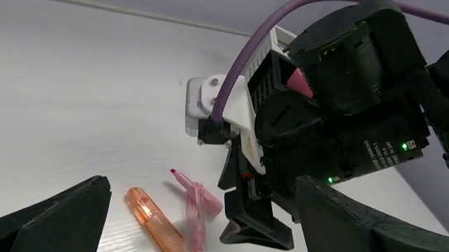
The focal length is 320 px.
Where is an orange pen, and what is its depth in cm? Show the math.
Location: (150, 216)
Edge pixels: (154, 239), (172, 224)
Apparent size = √((172 − 154)² + (239 − 224)²) = 23 px
Actual size ≈ 2.4 cm
Depth = focal length × actual size / apparent size = 320 × 2.4 / 23 = 33.4 cm
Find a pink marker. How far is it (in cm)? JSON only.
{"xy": [193, 195], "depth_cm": 39.2}
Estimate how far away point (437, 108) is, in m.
0.210
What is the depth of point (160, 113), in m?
0.480
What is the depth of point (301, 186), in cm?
14.5
